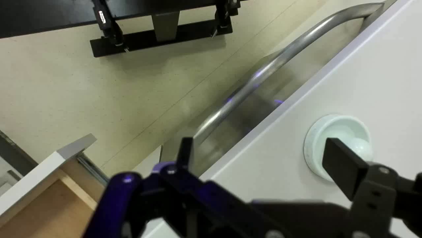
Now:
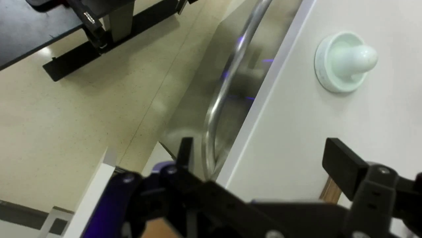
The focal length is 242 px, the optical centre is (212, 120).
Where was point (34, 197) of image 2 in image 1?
[36, 149]
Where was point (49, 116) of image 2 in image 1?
[79, 84]
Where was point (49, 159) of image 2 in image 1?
[63, 122]
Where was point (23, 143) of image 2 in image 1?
[48, 100]
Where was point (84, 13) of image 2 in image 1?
[99, 11]
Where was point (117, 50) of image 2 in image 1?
[160, 49]
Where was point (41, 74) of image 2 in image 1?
[87, 47]
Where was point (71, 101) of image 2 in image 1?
[102, 79]
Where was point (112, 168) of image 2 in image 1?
[62, 158]
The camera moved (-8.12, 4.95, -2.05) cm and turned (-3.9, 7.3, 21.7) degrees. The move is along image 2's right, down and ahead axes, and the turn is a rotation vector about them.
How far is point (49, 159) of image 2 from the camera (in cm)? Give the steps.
Same point in image 1: (63, 122)
Lens distortion: small
Corrected for the turn = (63, 122) rotated by (3.9, -7.3, -21.7) degrees = (28, 171)
Parallax in x = 28 - 49 = -21 px
Pixels from centre = 28 - 212 = -184 px
Depth = (focal length * move right - pixels from centre * move ahead) / parallax = (242 * (-8.12) - (-184) * (-2.05)) / (-21) = (-1965.04 - 377.2) / (-21) = -2342.24 / (-21) = 111.5 cm
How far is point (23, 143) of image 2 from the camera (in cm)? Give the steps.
Same point in image 1: (48, 100)
Lens distortion: small
Corrected for the turn = (48, 100) rotated by (3.9, -7.3, -21.7) degrees = (1, 156)
Parallax in x = 1 - 23 = -22 px
Pixels from centre = 1 - 212 = -211 px
Depth = (focal length * move right - pixels from centre * move ahead) / parallax = (242 * (-8.12) - (-211) * (-2.05)) / (-22) = (-1965.04 - 432.55) / (-22) = -2397.59 / (-22) = 109.0 cm
